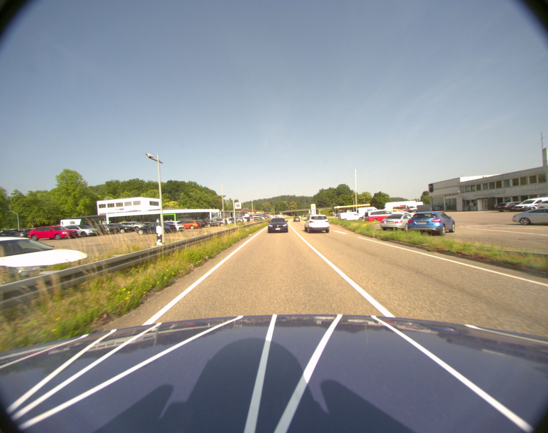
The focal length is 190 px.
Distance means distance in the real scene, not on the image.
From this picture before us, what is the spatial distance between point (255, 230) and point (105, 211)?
74.5 meters

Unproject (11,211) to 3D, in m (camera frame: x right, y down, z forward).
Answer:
(-83.79, -2.35, 61.12)

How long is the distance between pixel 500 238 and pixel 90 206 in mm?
97977

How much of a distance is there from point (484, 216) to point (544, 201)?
7664mm

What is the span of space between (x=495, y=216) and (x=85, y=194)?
105 meters

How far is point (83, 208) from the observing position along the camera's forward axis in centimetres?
6373

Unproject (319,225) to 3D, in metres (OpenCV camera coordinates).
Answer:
(3.36, 0.50, 14.49)

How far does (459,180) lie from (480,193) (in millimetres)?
12072

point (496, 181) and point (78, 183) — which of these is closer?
point (496, 181)

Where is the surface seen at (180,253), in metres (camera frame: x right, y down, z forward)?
(-3.04, 1.11, 6.18)

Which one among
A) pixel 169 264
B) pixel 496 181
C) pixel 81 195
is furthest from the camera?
pixel 81 195

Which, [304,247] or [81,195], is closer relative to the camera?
[304,247]

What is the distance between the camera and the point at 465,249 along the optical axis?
6.69 metres

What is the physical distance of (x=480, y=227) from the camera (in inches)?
668

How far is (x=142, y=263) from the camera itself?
4782 millimetres

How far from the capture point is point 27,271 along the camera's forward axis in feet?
15.0

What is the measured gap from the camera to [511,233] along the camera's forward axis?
12167 mm

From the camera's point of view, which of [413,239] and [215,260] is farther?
[413,239]

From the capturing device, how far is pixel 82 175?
6604cm

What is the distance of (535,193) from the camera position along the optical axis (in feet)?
100

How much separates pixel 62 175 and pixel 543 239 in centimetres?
9757

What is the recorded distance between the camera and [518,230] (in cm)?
1366

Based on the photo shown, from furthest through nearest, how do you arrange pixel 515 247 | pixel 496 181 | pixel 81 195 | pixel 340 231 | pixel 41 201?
pixel 81 195 > pixel 41 201 > pixel 496 181 > pixel 340 231 > pixel 515 247
